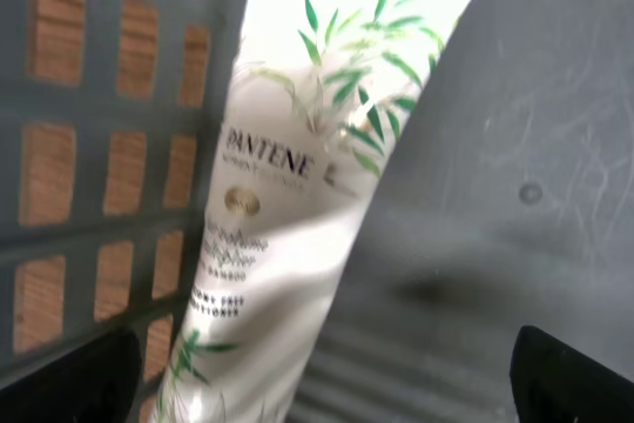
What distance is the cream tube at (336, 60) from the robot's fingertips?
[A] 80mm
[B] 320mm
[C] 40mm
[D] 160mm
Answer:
[A] 80mm
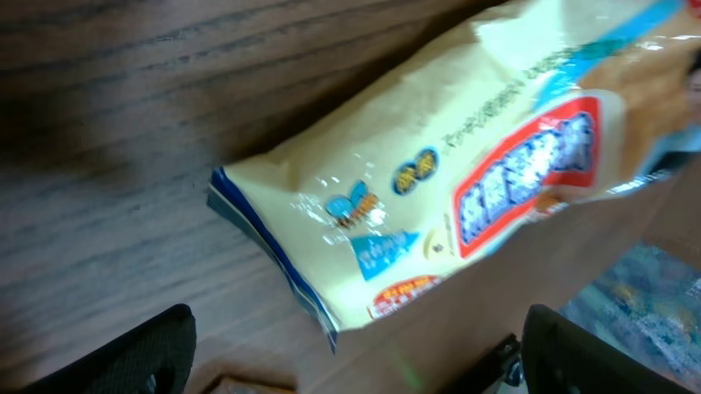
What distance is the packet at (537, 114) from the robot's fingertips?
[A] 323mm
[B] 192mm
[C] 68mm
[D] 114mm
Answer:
[D] 114mm
